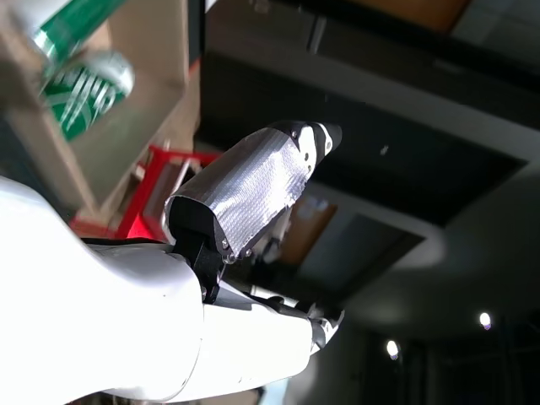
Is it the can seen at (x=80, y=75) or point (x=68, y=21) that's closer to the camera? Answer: point (x=68, y=21)
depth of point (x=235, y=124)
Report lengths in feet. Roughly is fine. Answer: 9
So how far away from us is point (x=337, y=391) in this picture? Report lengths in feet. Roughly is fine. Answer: 14
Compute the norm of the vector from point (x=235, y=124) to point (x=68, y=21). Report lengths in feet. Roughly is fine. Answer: 8
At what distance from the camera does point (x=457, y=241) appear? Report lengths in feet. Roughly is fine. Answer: 9
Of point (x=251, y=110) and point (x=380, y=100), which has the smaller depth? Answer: point (x=380, y=100)
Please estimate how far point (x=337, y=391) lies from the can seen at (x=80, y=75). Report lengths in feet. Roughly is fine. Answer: 16
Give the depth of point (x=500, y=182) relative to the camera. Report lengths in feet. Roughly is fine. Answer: 7
